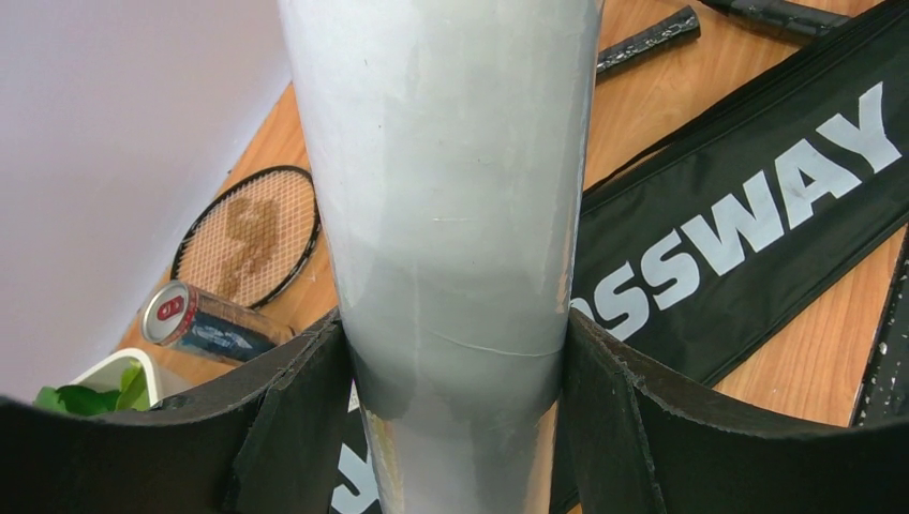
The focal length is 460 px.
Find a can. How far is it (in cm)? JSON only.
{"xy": [194, 323], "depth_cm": 35.9}
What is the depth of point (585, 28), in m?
0.079
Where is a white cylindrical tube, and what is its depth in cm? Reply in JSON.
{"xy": [443, 85], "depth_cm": 7.4}
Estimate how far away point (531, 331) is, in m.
0.105
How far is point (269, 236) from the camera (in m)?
0.546
